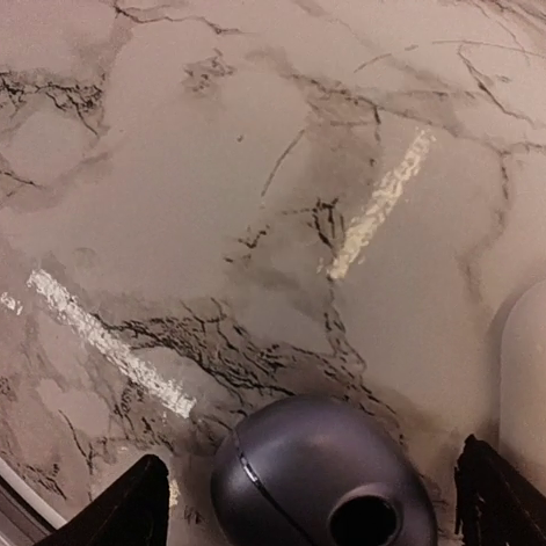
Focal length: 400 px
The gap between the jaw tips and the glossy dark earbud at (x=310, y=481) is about 0.5 in.
